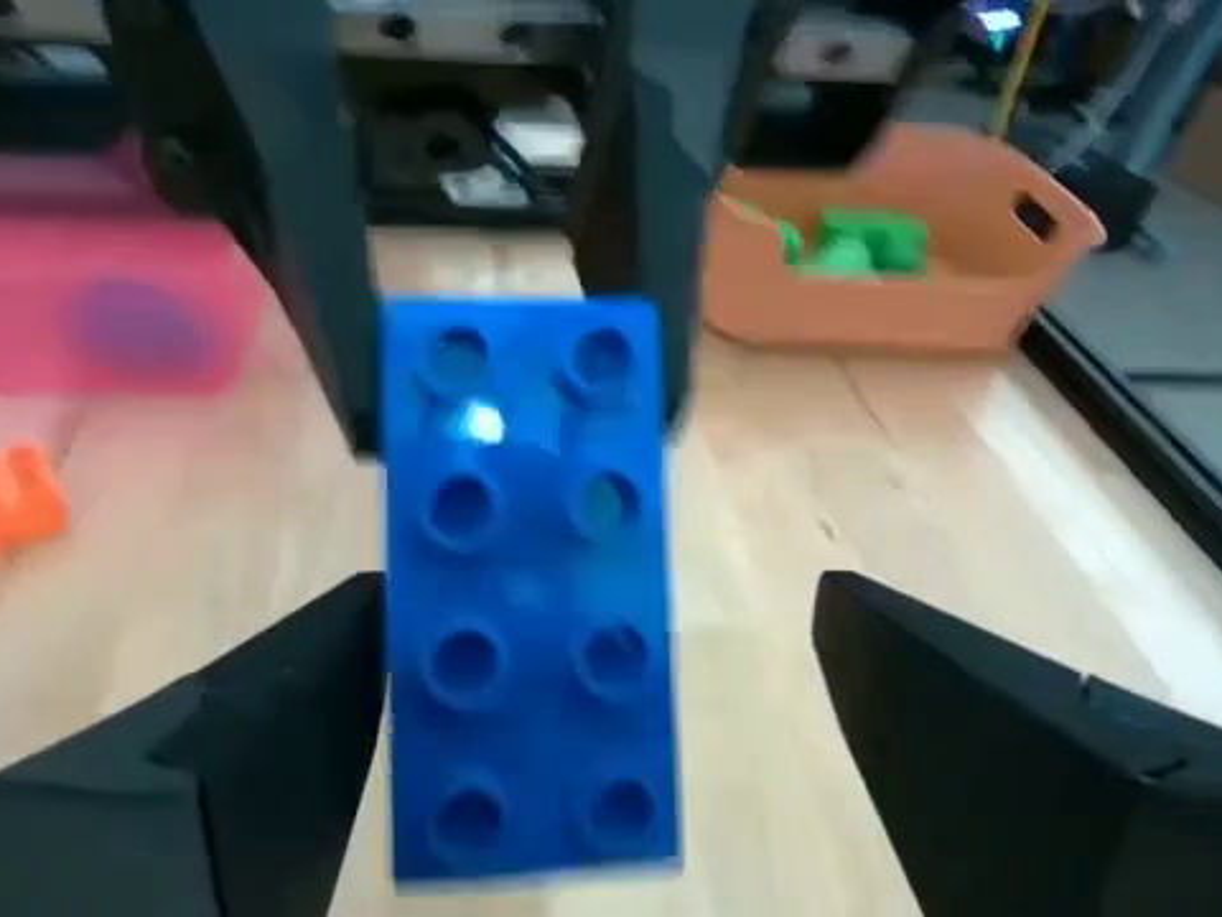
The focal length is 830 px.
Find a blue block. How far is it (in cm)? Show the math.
Location: (533, 747)
Edges: (388, 590), (665, 581)
Apparent size = √((665 − 388)² + (590 − 581)²) = 277 px
Actual size ≈ 3.1 cm
Depth = focal length × actual size / apparent size = 830 × 3.1 / 277 = 9.3 cm
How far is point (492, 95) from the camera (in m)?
0.159
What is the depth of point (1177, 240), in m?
2.599
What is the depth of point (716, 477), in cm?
36.0
